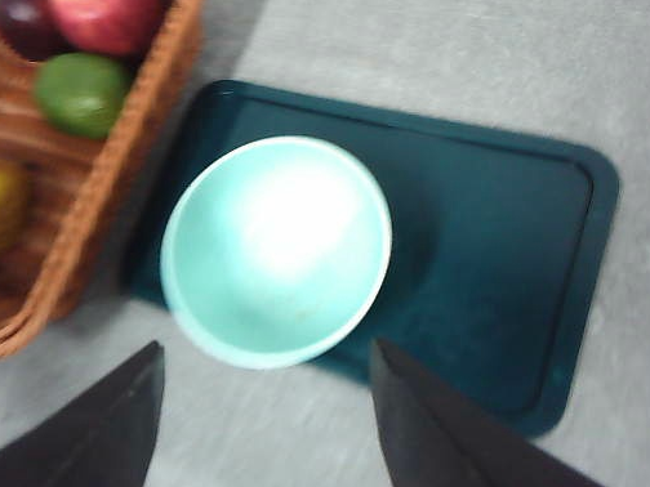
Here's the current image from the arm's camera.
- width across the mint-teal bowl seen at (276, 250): 11.9 cm
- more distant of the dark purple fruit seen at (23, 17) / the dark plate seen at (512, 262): The dark purple fruit
